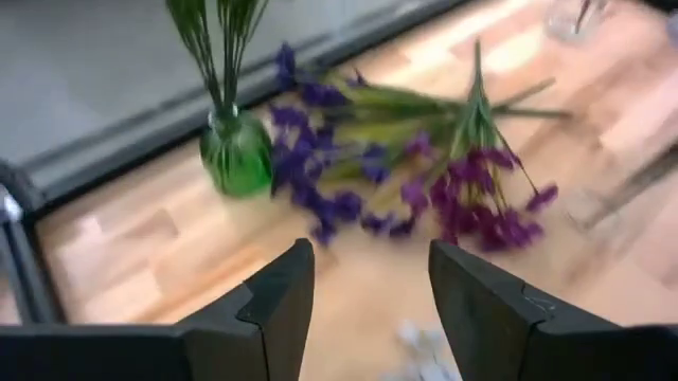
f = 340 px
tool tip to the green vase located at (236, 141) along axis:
0.20 m
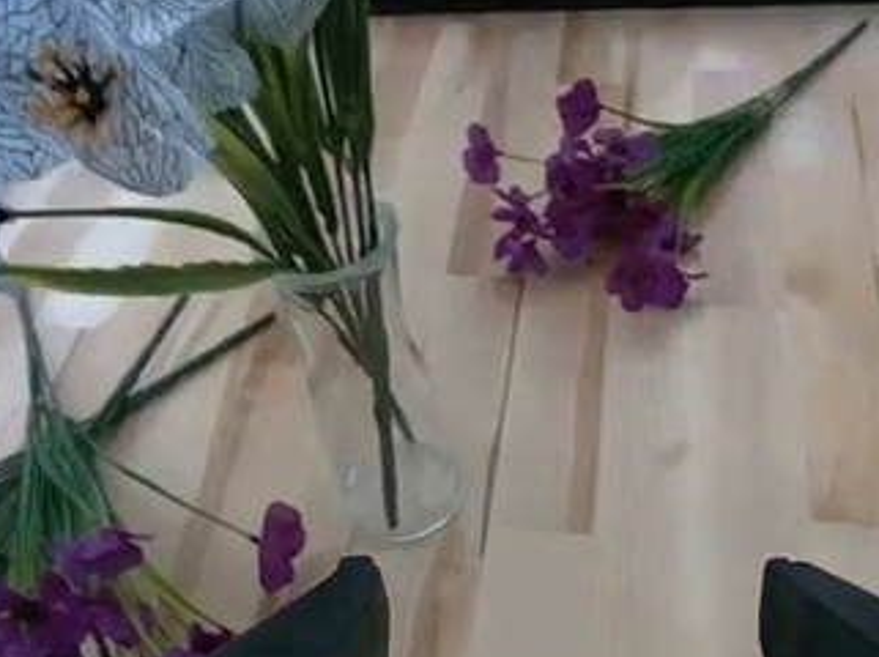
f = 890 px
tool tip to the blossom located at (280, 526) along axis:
0.22 m
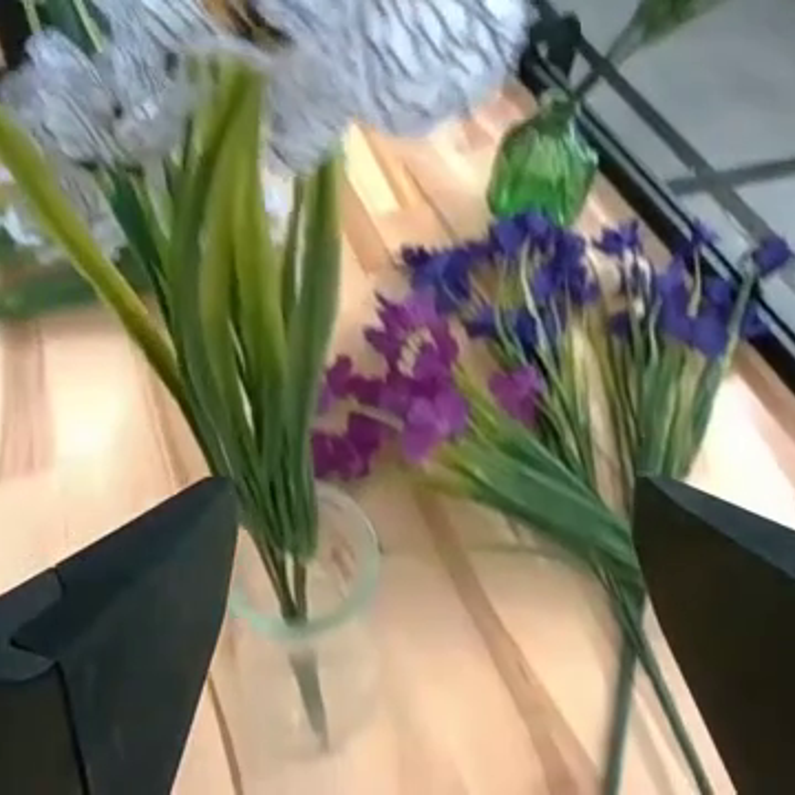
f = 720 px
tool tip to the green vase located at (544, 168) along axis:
0.38 m
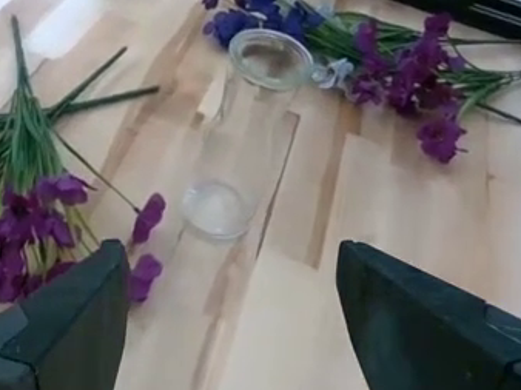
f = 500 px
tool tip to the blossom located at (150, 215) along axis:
0.21 m
